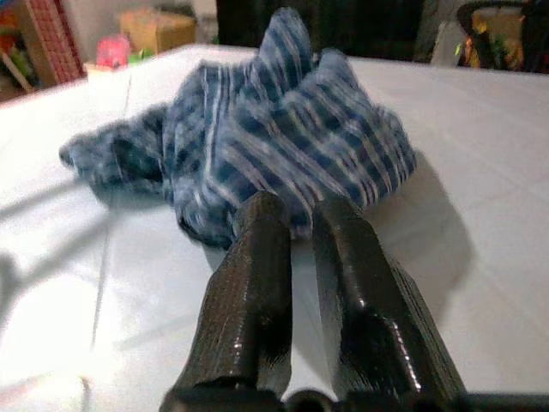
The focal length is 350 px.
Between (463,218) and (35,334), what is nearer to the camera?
(35,334)

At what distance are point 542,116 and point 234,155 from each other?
430mm

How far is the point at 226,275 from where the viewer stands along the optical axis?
0.220 feet

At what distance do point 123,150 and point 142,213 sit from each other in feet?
0.167

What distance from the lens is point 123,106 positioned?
0.430 metres

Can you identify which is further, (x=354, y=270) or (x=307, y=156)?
(x=307, y=156)

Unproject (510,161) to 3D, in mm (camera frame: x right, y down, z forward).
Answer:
(218, -37, 317)

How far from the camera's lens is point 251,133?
0.529 ft

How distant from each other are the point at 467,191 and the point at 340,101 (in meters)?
0.149

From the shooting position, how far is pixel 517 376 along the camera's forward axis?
0.154 meters

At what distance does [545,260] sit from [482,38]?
155.1cm

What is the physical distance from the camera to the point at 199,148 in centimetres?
23.3

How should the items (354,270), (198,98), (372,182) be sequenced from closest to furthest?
(354,270) < (372,182) < (198,98)

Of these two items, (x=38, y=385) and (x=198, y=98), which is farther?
(x=198, y=98)

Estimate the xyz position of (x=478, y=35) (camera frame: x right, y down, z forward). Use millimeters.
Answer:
(827, -672, 1398)

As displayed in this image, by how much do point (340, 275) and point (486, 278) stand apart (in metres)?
0.178

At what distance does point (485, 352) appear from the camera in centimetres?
16.3

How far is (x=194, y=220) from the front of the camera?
0.160 meters

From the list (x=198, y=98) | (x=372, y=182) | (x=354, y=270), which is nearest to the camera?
(x=354, y=270)

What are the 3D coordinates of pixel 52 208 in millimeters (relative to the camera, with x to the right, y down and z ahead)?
(-160, 4, 252)

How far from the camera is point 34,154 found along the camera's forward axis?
322 mm

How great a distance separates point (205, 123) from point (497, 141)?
0.978 feet

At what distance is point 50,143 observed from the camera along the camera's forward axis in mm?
343
